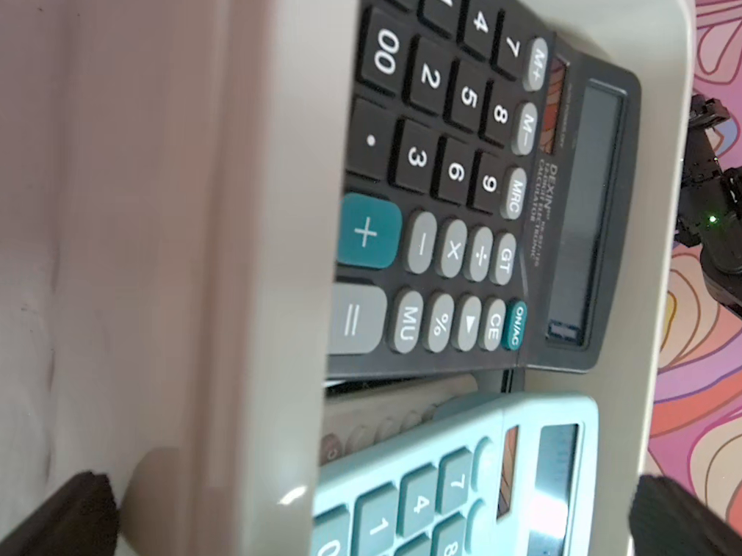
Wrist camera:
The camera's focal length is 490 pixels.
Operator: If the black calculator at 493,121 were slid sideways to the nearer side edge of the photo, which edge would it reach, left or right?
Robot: right
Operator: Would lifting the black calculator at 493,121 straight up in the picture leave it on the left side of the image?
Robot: no
